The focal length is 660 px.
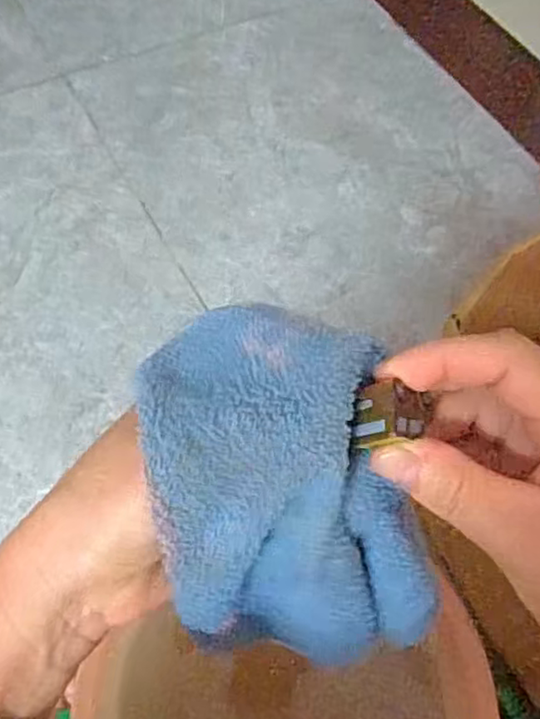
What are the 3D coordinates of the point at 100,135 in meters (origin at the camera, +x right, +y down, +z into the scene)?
(-0.275, -0.363, 1.063)

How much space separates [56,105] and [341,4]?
60.5 centimetres

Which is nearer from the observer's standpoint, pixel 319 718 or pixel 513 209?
pixel 319 718

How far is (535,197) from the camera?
103.4 centimetres

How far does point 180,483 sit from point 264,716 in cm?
55.1

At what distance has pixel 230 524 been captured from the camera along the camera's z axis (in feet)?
0.671

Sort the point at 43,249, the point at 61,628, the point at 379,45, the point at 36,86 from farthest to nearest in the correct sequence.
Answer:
1. the point at 379,45
2. the point at 36,86
3. the point at 43,249
4. the point at 61,628

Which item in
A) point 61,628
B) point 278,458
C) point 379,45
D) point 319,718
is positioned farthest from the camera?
point 379,45

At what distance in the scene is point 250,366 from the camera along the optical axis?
221 millimetres

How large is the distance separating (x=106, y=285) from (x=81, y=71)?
0.467m

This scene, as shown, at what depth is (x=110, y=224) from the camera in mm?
979

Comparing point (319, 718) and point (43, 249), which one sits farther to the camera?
point (43, 249)

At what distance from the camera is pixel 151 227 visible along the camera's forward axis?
0.979 m

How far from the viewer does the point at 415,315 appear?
0.932m

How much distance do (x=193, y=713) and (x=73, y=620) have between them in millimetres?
490

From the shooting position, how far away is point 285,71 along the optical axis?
1189 millimetres

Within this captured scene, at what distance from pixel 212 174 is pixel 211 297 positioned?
0.250m

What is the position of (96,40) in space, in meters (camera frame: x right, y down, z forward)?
(-0.318, -0.584, 1.196)

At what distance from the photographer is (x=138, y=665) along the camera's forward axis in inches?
24.87

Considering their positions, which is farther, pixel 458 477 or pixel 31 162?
pixel 31 162

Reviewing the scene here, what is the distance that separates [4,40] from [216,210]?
0.558 m

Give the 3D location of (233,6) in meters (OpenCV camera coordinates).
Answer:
(-0.072, -0.695, 1.288)

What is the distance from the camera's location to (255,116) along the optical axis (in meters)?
1.115
